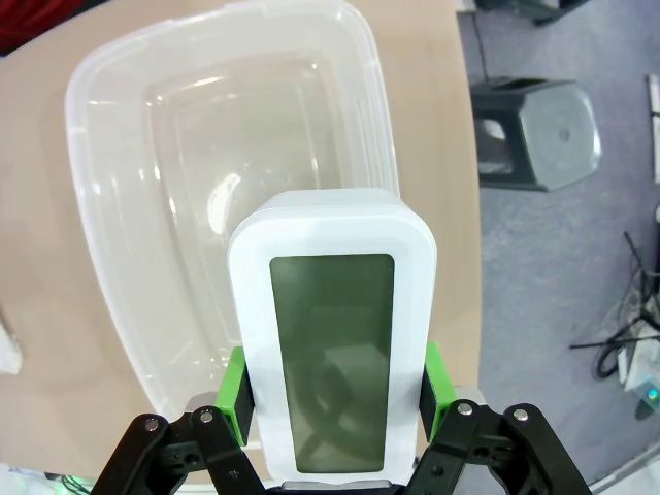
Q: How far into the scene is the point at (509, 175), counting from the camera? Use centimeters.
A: About 98.5 cm.
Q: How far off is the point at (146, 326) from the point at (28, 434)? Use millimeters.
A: About 432 mm.
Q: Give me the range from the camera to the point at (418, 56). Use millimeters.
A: About 295 mm.
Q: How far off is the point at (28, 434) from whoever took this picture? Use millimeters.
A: About 412 mm.
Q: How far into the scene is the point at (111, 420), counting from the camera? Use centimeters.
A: About 40.2 cm.
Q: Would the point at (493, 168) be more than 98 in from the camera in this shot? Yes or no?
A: No.
